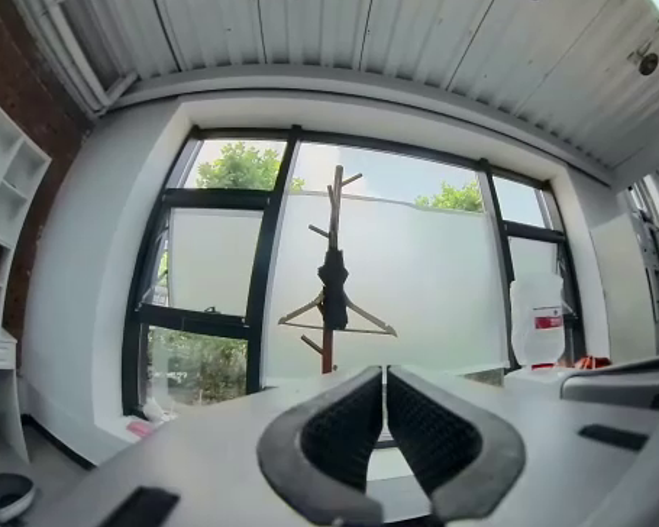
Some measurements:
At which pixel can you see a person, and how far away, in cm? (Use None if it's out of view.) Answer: None
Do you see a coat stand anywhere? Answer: yep
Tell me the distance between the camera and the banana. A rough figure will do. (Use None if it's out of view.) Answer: None
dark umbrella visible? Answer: yep
